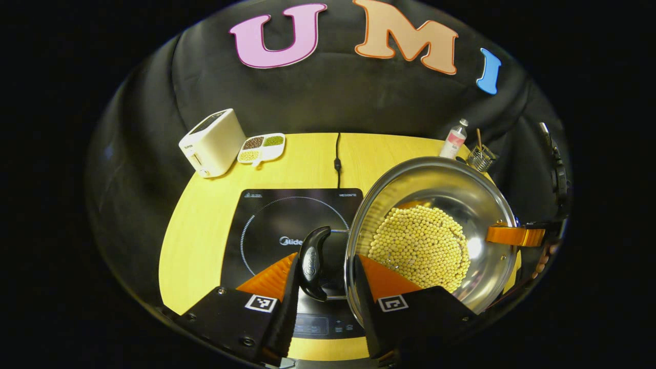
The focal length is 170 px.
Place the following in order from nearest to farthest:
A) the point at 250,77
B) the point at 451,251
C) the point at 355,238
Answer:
the point at 355,238
the point at 451,251
the point at 250,77

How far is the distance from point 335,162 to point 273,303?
393 millimetres

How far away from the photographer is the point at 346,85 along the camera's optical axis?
0.403 metres

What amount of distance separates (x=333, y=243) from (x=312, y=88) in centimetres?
47.6

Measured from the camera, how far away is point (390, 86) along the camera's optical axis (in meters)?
0.392

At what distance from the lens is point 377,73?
1.167 ft

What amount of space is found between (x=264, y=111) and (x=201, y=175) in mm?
312

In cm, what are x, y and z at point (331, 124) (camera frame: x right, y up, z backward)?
(1.1, 25.0, -53.3)

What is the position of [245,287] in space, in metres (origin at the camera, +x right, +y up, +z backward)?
(-0.053, -0.073, -0.077)

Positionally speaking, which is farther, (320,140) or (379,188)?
(320,140)

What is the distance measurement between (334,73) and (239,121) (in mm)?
375

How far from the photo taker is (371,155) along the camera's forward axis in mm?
474

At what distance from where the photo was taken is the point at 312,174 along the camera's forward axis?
420mm

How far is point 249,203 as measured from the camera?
0.313m

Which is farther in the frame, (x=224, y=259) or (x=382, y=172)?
(x=382, y=172)

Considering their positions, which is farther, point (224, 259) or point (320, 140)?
point (320, 140)

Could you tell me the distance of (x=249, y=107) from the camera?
450 mm

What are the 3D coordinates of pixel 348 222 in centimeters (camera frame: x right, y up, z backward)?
(3.6, -6.9, -27.7)

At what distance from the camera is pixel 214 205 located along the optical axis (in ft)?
1.139

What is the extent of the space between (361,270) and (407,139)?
23.10 inches

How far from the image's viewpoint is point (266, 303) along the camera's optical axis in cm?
6.0

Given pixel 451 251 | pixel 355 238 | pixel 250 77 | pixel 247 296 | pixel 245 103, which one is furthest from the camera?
pixel 245 103

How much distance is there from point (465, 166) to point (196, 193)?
0.626 metres
